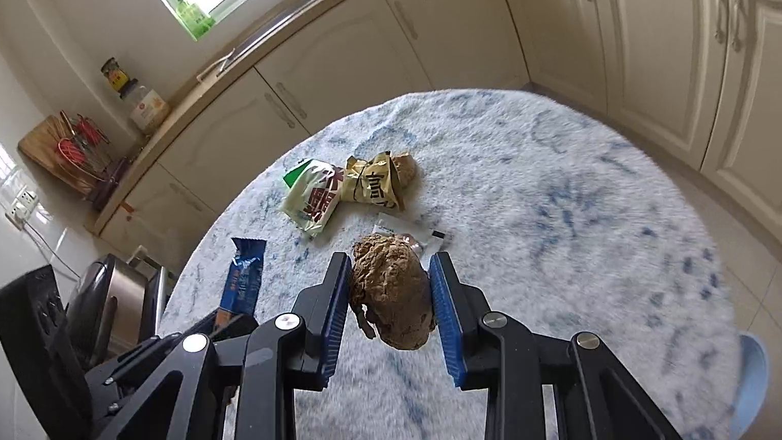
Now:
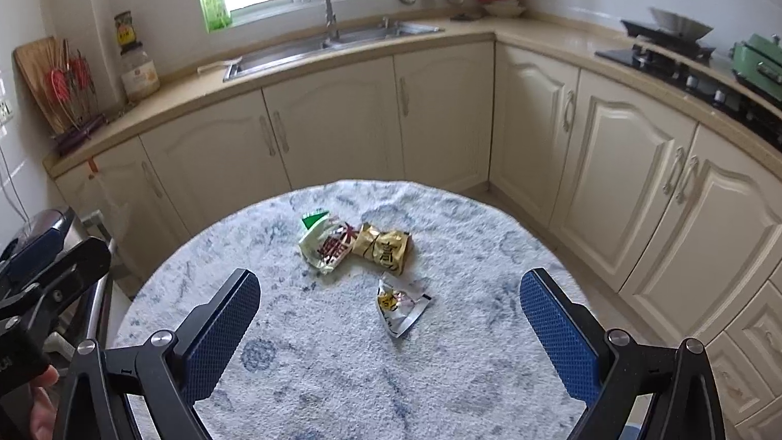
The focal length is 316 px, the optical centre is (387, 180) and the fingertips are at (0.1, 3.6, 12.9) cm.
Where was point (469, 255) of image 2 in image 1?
[491, 160]
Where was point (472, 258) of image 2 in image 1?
[496, 163]
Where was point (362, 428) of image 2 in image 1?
[368, 439]
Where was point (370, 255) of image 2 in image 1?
[361, 197]
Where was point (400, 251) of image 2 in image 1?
[388, 180]
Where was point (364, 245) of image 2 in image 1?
[351, 186]
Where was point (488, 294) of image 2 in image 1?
[527, 210]
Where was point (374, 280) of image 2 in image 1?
[371, 227]
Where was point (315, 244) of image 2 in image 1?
[300, 203]
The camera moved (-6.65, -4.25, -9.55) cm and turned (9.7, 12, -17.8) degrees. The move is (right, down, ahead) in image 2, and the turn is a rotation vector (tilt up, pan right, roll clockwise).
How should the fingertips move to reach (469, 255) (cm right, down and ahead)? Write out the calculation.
In image 1: (491, 160)
Lens distortion: small
Without the rotation = (491, 160) rotated by (-9.7, -12, 17.8) degrees = (416, 234)
Disparity in x = 416 - 469 = -53 px
Pixels from centre = 416 - 387 = 29 px
Depth = (focal length * move right - pixels from centre * move ahead) / disparity = (316 * (-6.65) - 29 * (-9.55)) / (-53) = (-2101.4 - (-276.95)) / (-53) = -1824.45 / (-53) = 34.4 cm
Right of the camera ~ 9.3 cm
Down from the camera ~ 8.5 cm
From the fingertips = (right, down, depth) - fingertips = (9.3, 8.5, 34.4) - (0.1, 3.6, 12.9) = (9.2, 4.9, 21.5) cm
If I closed now, would that point be between the fingertips? no
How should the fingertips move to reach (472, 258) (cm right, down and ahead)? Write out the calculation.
In image 1: (496, 163)
Lens distortion: small
Without the rotation = (496, 163) rotated by (-9.7, -12, 17.8) degrees = (420, 239)
Disparity in x = 420 - 472 = -52 px
Pixels from centre = 420 - 387 = 33 px
Depth = (focal length * move right - pixels from centre * move ahead) / disparity = (316 * (-6.65) - 33 * (-9.55)) / (-52) = (-2101.4 - (-315.15)) / (-52) = -1786.25 / (-52) = 34.4 cm
Right of the camera ~ 9.7 cm
Down from the camera ~ 9.0 cm
From the fingertips = (right, down, depth) - fingertips = (9.7, 9.0, 34.4) - (0.1, 3.6, 12.9) = (9.6, 5.4, 21.5) cm
If I closed now, would that point be between the fingertips? no
